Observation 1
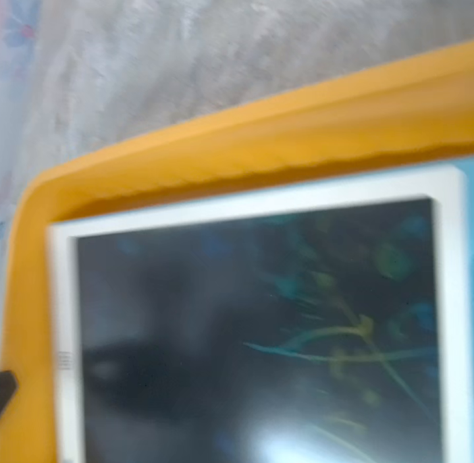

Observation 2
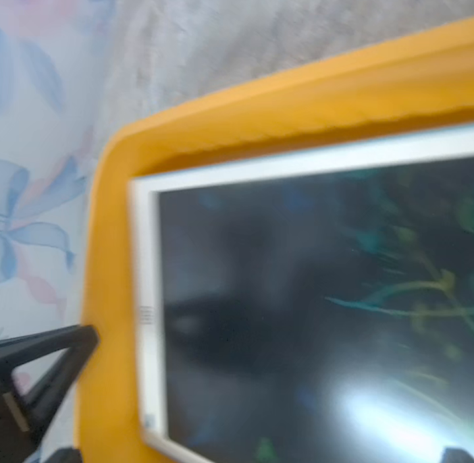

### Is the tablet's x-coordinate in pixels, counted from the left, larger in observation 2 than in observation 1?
yes

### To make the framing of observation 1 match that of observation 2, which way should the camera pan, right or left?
left

